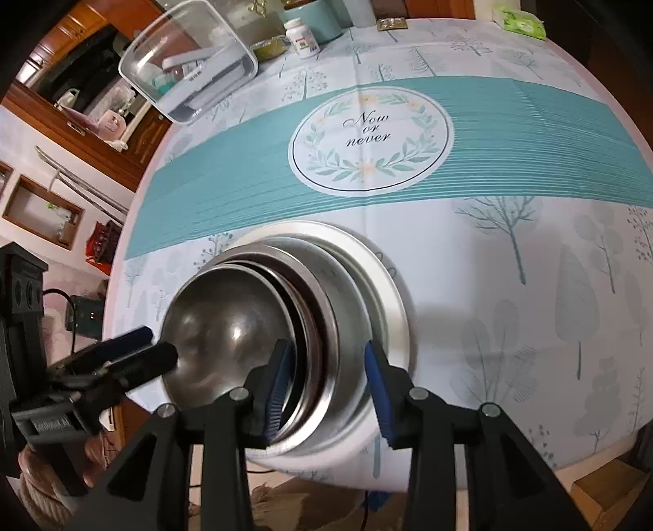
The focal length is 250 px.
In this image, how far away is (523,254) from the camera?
163 millimetres

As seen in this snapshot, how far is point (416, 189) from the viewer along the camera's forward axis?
0.696 feet

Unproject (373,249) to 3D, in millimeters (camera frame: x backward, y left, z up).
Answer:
(-212, -39, 28)

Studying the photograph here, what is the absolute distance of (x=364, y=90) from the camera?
0.912 feet

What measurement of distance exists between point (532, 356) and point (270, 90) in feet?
1.804

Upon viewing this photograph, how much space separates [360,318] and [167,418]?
12.5 centimetres

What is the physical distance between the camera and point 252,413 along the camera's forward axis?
0.240ft

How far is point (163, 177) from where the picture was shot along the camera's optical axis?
1.357ft

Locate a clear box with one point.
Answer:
(191, 61)

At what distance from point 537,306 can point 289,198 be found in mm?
264

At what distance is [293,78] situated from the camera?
355 millimetres

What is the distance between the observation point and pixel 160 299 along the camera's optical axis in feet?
0.993

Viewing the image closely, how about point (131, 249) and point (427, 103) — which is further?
point (131, 249)

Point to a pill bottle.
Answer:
(302, 39)

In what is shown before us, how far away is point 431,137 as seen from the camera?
222 mm

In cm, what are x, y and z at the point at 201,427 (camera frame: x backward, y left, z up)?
(-6.5, 4.2, -4.8)

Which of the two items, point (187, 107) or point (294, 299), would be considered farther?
point (187, 107)

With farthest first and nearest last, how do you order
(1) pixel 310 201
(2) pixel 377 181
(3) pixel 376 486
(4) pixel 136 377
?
(1) pixel 310 201
(2) pixel 377 181
(3) pixel 376 486
(4) pixel 136 377

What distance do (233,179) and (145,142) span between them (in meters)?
1.367
